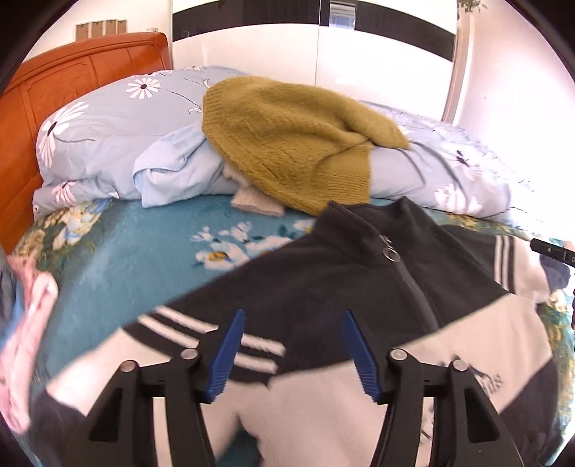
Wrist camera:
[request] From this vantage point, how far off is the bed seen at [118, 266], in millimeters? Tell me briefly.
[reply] Looking through the camera, the bed seen at [118, 266] is about 257 millimetres away.
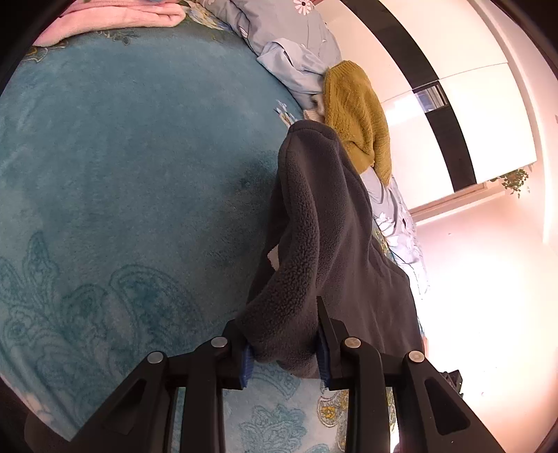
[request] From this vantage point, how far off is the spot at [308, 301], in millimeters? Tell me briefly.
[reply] Looking through the camera, the spot at [308, 301] is about 90 millimetres away.
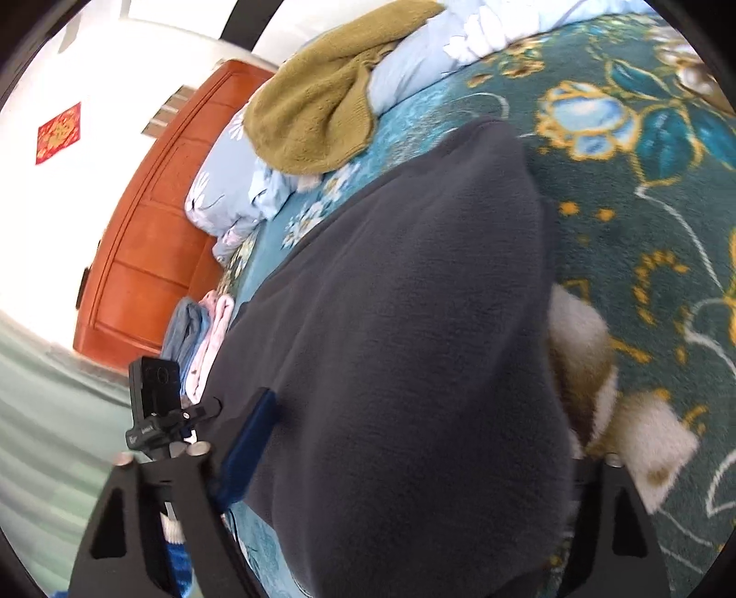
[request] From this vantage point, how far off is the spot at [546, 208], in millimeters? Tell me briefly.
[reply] Looking through the camera, the spot at [546, 208] is about 111 millimetres away.
